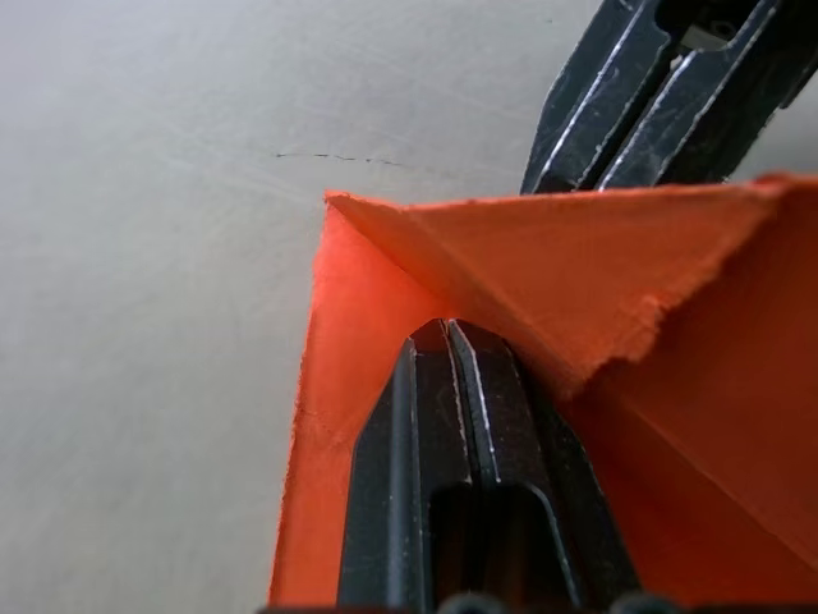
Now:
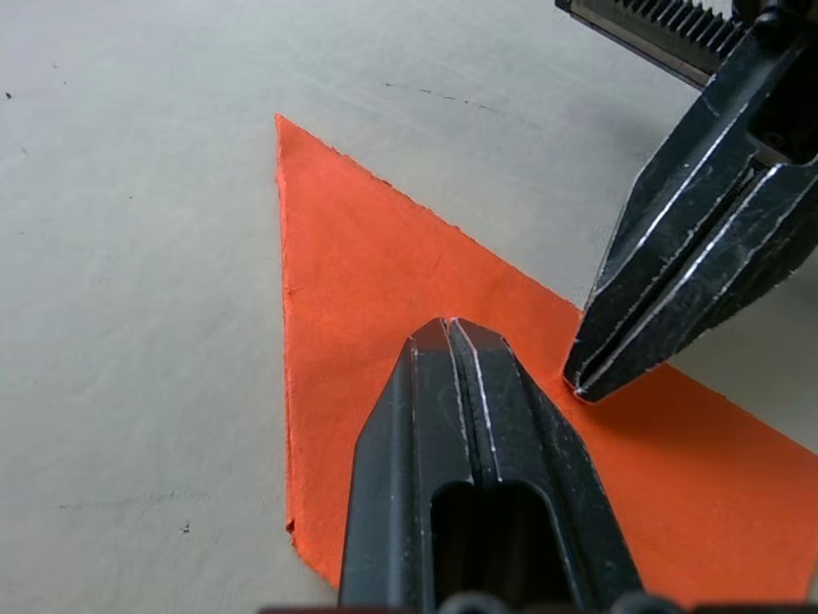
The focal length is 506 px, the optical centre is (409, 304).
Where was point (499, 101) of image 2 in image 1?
[404, 152]
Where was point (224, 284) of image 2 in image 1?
[120, 445]
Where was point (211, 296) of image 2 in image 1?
[107, 463]
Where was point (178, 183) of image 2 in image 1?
[55, 326]
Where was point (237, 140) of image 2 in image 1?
[116, 258]
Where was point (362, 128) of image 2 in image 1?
[255, 216]
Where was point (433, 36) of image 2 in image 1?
[324, 85]
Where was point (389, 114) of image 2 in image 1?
[284, 192]
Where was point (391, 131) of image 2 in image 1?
[289, 212]
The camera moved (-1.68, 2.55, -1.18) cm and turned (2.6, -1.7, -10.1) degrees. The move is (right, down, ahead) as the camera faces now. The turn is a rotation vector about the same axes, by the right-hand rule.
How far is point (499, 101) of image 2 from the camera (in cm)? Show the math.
In image 1: (404, 152)
Lens distortion: small
Without the rotation = (404, 152) rotated by (-2.6, 1.7, 10.1) degrees = (443, 179)
Shift in y = 179 − 101 = 78 px
Pixels from centre = 179 − 304 = -125 px
Depth = (focal length × move down − pixels from centre × move ahead) / shift = (506 × 2.55 − (-125) × (-1.18)) / 78 = (1290.3 − 147.5) / 78 = 1142.8 / 78 = 14.7 cm
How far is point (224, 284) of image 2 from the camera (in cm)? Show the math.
In image 1: (120, 445)
Lens distortion: small
Without the rotation = (120, 445) rotated by (-2.6, 1.7, 10.1) degrees = (114, 416)
Shift in y = 416 − 284 = 132 px
Pixels from centre = 416 − 304 = 112 px
Depth = (focal length × move down − pixels from centre × move ahead) / shift = (506 × 2.55 − 112 × (-1.18)) / 132 = (1290.3 − (-132.16)) / 132 = 1422.46 / 132 = 10.8 cm
